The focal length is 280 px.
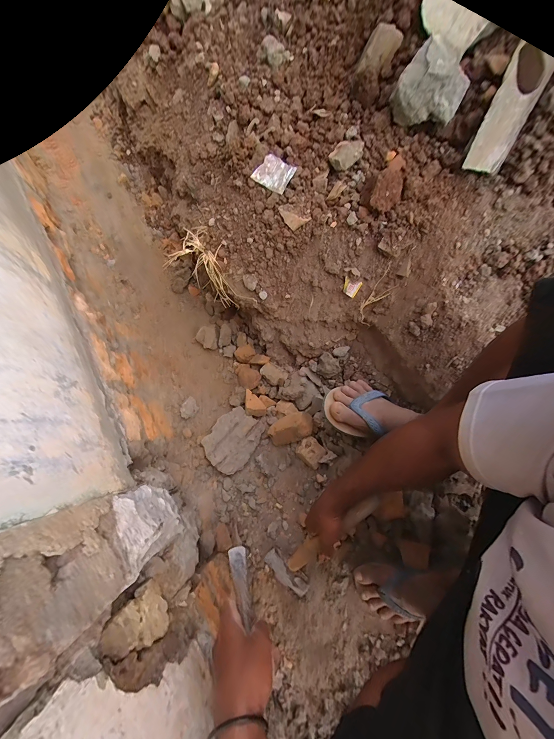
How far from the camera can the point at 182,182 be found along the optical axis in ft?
2.348

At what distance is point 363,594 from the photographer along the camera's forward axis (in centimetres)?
63.4

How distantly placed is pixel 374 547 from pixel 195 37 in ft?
4.186

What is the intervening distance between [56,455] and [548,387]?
0.523 meters

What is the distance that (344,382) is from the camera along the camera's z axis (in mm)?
674

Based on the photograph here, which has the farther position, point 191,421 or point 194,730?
point 191,421

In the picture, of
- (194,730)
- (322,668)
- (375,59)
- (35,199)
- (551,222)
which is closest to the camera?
(194,730)

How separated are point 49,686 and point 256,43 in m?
1.098

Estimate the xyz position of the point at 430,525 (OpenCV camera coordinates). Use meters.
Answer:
(0.331, 0.335, 0.613)

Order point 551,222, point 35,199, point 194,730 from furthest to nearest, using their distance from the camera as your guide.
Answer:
point 35,199 → point 551,222 → point 194,730

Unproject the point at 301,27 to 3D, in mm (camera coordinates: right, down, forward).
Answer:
(52, -729, 607)

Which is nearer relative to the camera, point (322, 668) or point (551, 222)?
point (551, 222)

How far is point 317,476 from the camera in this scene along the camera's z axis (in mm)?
677

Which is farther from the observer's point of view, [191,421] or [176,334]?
[176,334]

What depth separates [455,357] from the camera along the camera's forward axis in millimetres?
544

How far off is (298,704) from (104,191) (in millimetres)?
1492

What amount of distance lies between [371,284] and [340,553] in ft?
1.969

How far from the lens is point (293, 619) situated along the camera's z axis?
63.4 cm

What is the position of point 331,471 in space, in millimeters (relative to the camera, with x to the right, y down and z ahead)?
(127, 237, 662)

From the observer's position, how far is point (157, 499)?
43.6 cm

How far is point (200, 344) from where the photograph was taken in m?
0.799

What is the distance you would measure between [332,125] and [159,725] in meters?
0.953

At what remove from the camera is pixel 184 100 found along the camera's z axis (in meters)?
0.710
